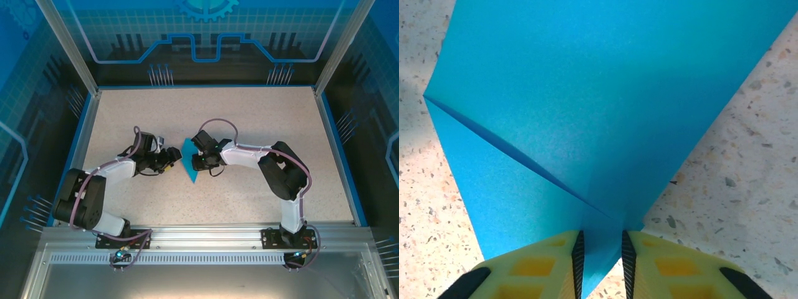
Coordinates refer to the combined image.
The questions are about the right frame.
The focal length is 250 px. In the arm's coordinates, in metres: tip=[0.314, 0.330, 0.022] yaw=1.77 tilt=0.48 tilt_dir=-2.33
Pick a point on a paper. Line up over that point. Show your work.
Paper: at (587, 93)
Going straight down, the gripper lands at: (603, 241)
Error right in the image ≈ -0.004 m
Error up in the image ≈ 0.055 m
Image right, in the arm's axes = (cos(yaw), sin(yaw)) = (cos(1.77), sin(1.77)) = (-0.198, 0.980)
Image up, in the arm's axes = (-sin(yaw), cos(yaw)) = (-0.980, -0.198)
Move = error right × image right + error up × image up = -0.004 × (-0.198, 0.980) + 0.055 × (-0.980, -0.198) = (-0.053, -0.015) m
Target = tip + move = (0.314, 0.330) + (-0.053, -0.015) = (0.261, 0.315) m
Length of the move = √((-0.053)² + (-0.015)²) = 0.055 m
Lined up to begin with (within 0.02 m)? 0.055 ≥ 0.02, so no
